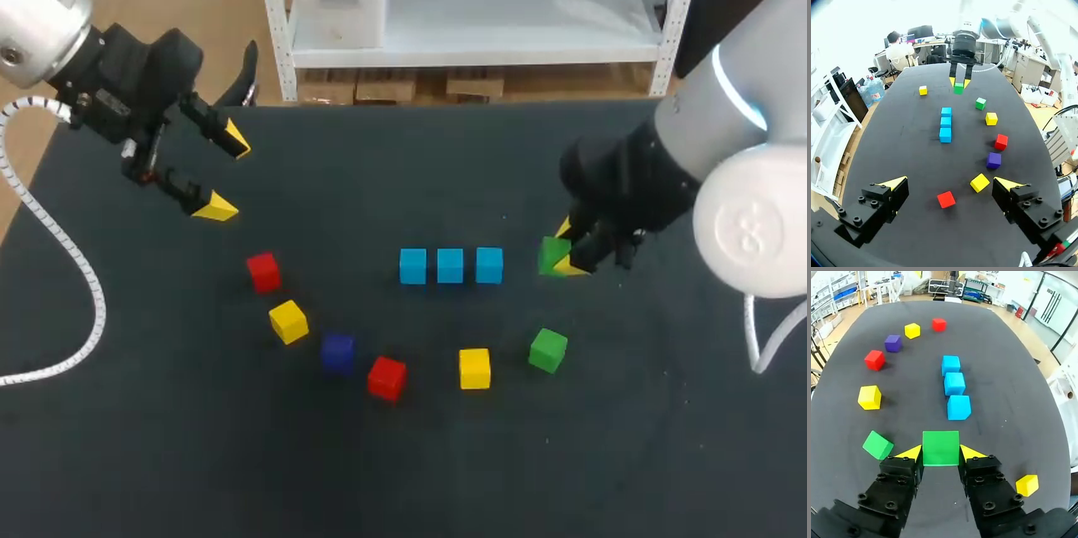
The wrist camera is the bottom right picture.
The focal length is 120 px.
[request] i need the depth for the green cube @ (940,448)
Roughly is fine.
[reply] 4 in
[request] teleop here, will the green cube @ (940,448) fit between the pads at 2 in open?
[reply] yes
